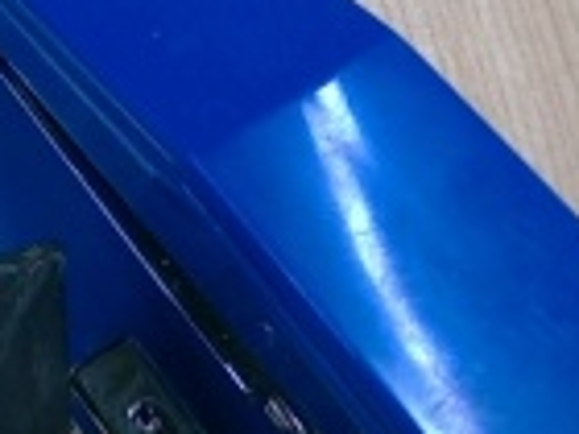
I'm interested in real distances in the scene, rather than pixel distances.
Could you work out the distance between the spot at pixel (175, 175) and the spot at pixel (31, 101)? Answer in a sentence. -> Between the spot at pixel (175, 175) and the spot at pixel (31, 101), the distance is 0.034m.
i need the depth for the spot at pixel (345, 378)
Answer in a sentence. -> As far as I can tell, the spot at pixel (345, 378) is 0.068m from the camera.
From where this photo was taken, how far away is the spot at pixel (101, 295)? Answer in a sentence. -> The camera sees the spot at pixel (101, 295) at a depth of 0.096m.
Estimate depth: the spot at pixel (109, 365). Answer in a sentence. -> Along the camera's viewing axis, the spot at pixel (109, 365) is 0.100m out.
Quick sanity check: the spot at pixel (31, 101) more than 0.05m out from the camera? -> yes
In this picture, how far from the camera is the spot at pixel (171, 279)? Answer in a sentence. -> From the lens, the spot at pixel (171, 279) is about 0.094m away.
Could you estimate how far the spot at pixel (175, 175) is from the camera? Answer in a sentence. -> Looking through the camera, the spot at pixel (175, 175) is about 0.074m away.
